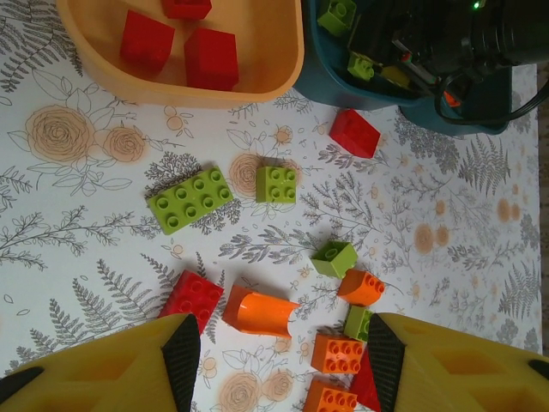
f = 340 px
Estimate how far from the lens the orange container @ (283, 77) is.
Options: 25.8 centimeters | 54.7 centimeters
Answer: 25.8 centimeters
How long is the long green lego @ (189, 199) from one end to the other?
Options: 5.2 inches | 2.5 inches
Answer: 2.5 inches
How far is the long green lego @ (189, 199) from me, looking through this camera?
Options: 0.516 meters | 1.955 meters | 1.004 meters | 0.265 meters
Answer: 0.265 meters
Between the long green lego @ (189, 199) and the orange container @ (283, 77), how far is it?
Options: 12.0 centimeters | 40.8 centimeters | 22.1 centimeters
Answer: 12.0 centimeters
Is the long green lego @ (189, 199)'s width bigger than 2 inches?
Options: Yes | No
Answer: No
